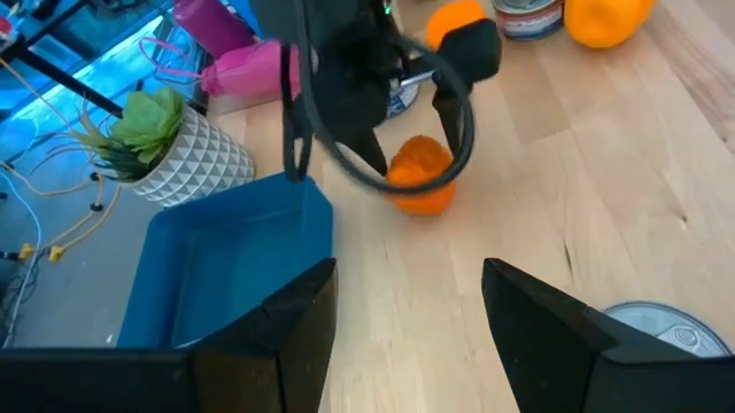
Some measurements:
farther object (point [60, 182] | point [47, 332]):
Point [60, 182]
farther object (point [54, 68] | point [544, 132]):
Point [54, 68]
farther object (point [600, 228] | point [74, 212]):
Point [74, 212]
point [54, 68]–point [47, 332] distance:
1.62 m
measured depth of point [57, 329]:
2.09 m
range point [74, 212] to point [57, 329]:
0.86 m
